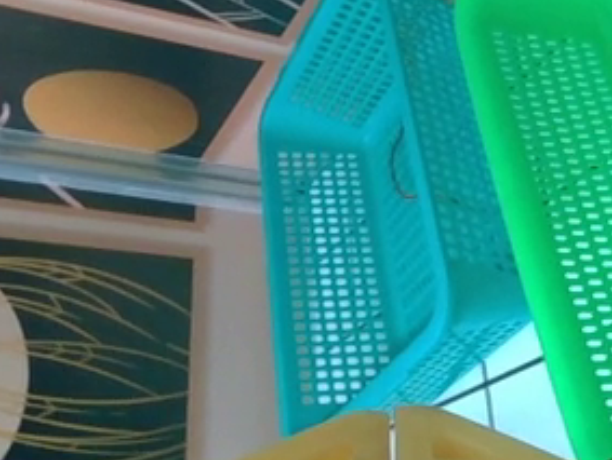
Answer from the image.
How far does the camera sit from the spot at pixel (156, 458)? No need to be exact.
0.91 m.
How far from the camera would you say the spot at pixel (236, 208) is? No need to be exact.
1.04 m.
Compared with the spot at pixel (273, 327), is the spot at pixel (234, 396) closer to the camera? Return a boolean.
False
